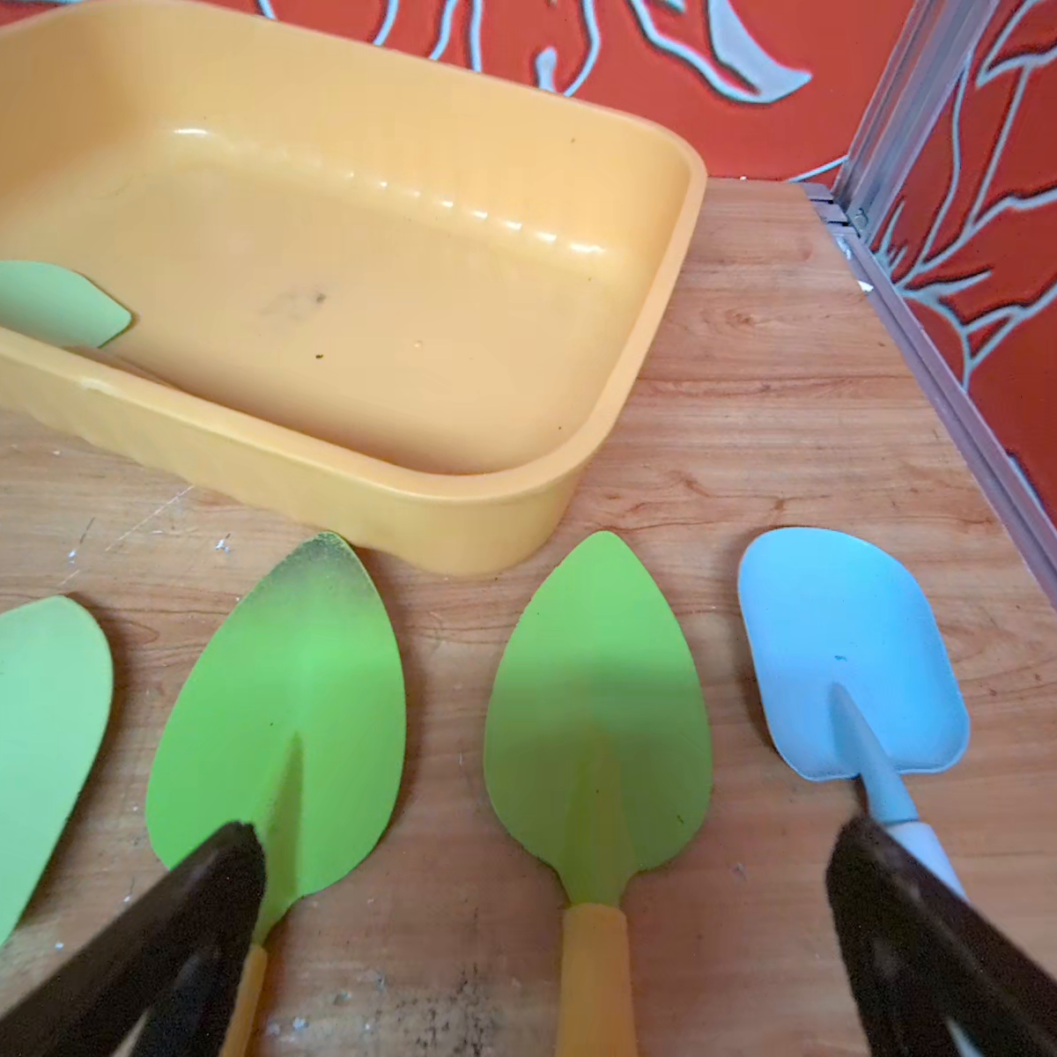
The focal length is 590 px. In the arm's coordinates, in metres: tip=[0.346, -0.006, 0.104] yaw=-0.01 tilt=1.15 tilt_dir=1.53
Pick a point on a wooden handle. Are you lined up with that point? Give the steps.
Wooden handle: at (596, 1003)
Where the gripper would land if lowered straight down: (527, 929)
Gap right in the image: about 0.016 m
Gap up in the image: about -0.016 m
Image right, in the arm's axes = (cos(yaw), sin(yaw)) = (cos(-0.01), sin(-0.01)) = (1.000, -0.010)
Image up, in the arm's axes = (-sin(yaw), cos(yaw)) = (0.010, 1.000)
Move = gap right * image right + gap up * image up = 0.016 * (1.000, -0.010) + (-0.016) * (0.010, 1.000) = (0.016, -0.016) m
Goal = tip + move = (0.346, -0.006) + (0.016, -0.016) = (0.362, -0.022) m
Length of the move = sqrt(0.016^2 + (-0.016)^2) = 0.023 m
Lined up (within 0.02 m)? 0.023 >= 0.02, so no
